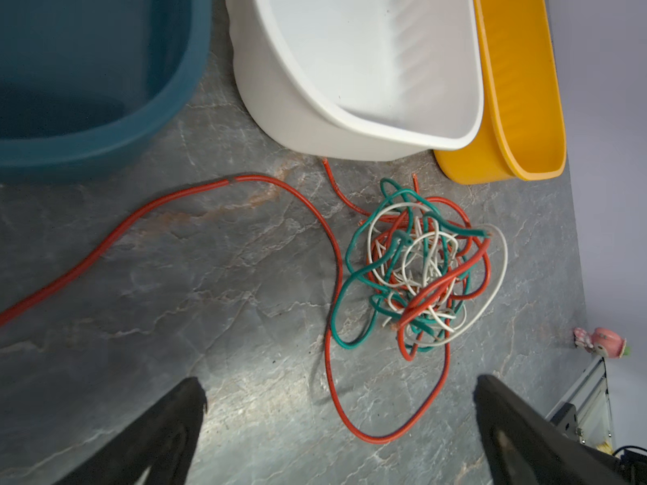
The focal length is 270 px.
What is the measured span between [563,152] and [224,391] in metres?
0.364

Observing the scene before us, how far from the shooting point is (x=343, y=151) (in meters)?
0.161

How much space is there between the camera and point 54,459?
0.356ft

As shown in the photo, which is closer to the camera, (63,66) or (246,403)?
(63,66)

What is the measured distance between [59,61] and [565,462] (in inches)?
8.06

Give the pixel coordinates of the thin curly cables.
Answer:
(414, 268)

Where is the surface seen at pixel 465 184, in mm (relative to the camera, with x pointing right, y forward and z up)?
(151, 285, 57)

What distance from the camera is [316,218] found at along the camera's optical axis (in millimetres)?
180

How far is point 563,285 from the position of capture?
0.423 meters

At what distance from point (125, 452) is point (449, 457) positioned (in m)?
0.265

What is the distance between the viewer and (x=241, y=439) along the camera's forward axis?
14.5cm

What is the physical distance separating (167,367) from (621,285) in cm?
71.4

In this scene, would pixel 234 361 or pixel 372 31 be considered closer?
pixel 234 361

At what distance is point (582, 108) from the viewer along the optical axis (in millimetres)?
517

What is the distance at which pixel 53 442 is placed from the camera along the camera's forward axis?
10.9 centimetres

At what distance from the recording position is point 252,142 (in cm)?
16.0

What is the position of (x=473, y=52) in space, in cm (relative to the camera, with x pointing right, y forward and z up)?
(10.3, 18.1, 12.2)

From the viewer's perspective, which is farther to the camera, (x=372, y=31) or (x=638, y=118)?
(x=638, y=118)
